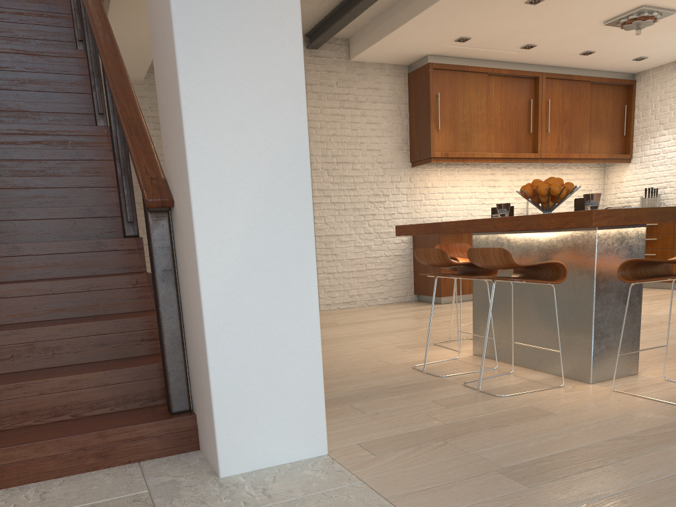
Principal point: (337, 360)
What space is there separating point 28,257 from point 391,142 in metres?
5.02

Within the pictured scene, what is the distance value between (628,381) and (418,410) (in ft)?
4.07

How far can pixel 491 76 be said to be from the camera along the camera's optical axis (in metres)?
6.92

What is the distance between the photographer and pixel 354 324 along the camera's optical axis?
5759 mm

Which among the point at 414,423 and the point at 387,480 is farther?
the point at 414,423

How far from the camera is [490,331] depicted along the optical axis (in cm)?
385

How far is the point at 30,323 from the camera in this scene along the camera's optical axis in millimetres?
2727

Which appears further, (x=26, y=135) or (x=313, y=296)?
(x=26, y=135)

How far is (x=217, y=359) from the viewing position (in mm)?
2082

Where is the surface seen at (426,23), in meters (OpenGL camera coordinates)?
(0.84, 3.23, -5.50)

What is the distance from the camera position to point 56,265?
3013 millimetres

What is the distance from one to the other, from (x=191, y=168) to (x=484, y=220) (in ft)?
5.83

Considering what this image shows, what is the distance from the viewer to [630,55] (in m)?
6.93

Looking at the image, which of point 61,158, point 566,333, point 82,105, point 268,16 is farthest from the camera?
point 82,105

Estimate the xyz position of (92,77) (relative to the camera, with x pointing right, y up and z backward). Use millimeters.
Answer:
(-1647, 1902, -3866)

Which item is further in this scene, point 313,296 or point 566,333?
point 566,333

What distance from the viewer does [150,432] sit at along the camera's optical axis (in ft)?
7.78

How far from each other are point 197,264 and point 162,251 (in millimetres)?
401

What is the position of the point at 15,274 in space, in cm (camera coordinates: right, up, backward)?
(-165, 44, -294)

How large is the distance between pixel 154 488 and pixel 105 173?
8.07 feet

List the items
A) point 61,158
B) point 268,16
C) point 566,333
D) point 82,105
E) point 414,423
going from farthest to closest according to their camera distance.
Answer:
point 82,105 > point 61,158 > point 566,333 > point 414,423 > point 268,16

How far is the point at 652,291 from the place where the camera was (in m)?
7.09

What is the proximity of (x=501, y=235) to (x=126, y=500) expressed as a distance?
2716 mm
